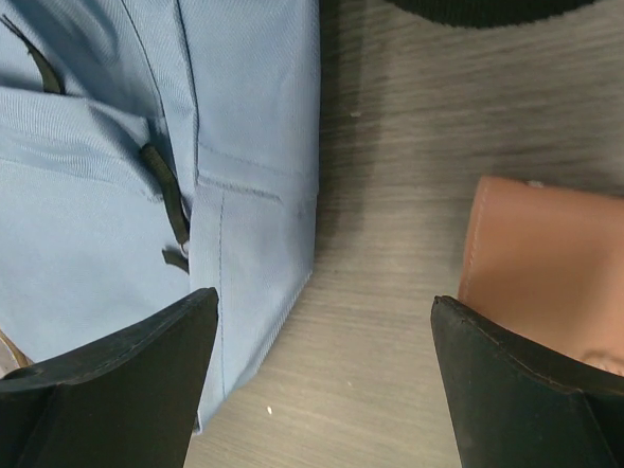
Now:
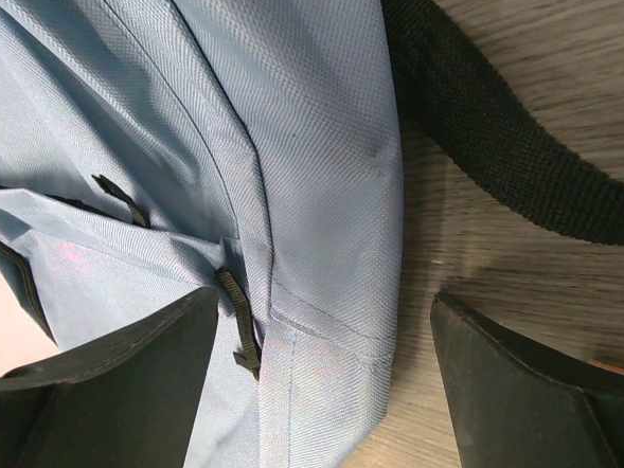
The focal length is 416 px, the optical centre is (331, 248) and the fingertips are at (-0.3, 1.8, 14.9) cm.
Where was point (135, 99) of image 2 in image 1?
out of view
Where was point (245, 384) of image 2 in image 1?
[176, 282]
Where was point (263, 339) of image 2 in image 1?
[190, 211]
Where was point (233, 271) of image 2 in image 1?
[159, 148]
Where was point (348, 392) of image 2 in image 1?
[274, 243]
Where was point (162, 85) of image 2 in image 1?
out of view
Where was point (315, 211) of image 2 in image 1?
[236, 51]
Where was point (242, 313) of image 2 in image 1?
[169, 191]
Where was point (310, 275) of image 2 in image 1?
[235, 127]
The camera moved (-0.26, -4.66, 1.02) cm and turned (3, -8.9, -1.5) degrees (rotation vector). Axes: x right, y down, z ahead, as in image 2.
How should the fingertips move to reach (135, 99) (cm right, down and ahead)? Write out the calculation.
In image 1: out of view, so can't triangulate
Depth by eye: about 14.2 cm
Right of the camera: about -6.8 cm
Down from the camera: about -5.2 cm
Offset = (right, down, depth) - fingertips = (-6.8, -5.2, 14.2) - (-0.3, 1.8, 14.9) = (-6.5, -7.0, -0.7) cm
Between the fingers? no
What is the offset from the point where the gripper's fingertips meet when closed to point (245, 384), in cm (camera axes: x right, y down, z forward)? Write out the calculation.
In image 1: (176, 282)
Lens distortion: small
Corrected for the turn = (176, 282) rotated by (-3, 8.9, 1.5) degrees = (244, 299)
Disparity in y = 299 - 384 = -85 px
Pixels from centre = 299 - 248 = 51 px
Depth = (focal length * move down - pixels from centre * move ahead) / disparity = (416 * (-4.66) - 51 * 1.02) / (-85) = (-1938.56 - 52.02) / (-85) = -1990.58 / (-85) = 23.4 cm
Right of the camera = (x - centre x) * depth / focal length = (245 - 331) * 23.4 / 416 = -4.8 cm
Down from the camera = (y - centre y) * depth / focal length = (384 - 248) * 23.4 / 416 = 7.6 cm
Offset = (right, down, depth) - fingertips = (-4.8, 7.6, 23.4) - (-0.3, 1.8, 14.9) = (-4.5, 5.8, 8.5) cm
Between the fingers? no
